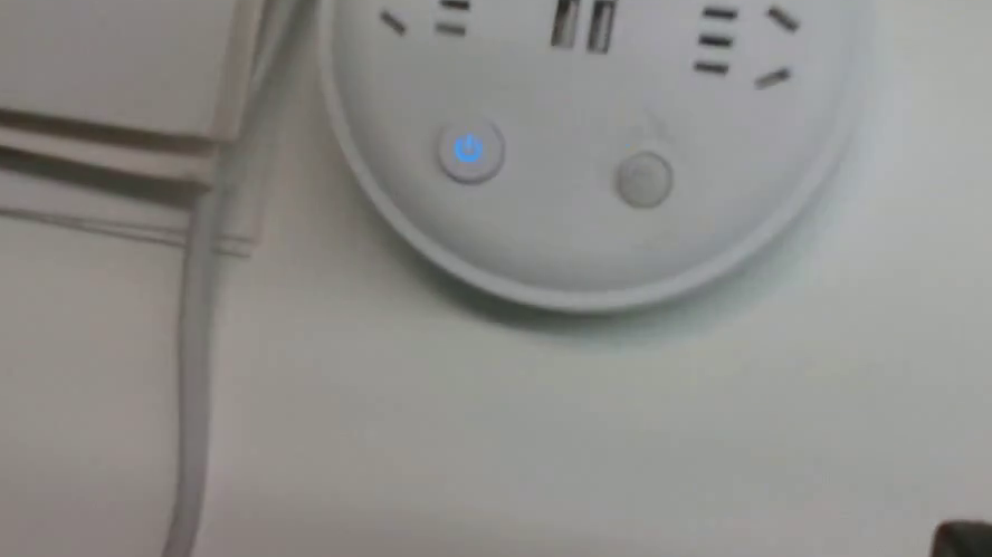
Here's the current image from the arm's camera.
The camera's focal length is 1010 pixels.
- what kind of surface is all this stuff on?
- it's on a plain, smooth, whitish surface.
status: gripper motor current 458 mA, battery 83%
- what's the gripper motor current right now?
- 458 mA
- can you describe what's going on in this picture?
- a round white power strip with outlet slots, two usb ports and two round buttons sits near the top, and one button has a glowing blue power symbol. a pale cable runs down the left side next to some white, flat-edged objects. the picture is a bit blurry and there's a dark object just peeking in at the bottom right corner.
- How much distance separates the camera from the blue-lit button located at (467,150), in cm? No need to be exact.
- It's about 24 centimeters away.
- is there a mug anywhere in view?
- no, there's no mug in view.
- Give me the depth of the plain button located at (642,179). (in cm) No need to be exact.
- It's about 24 centimeters away.
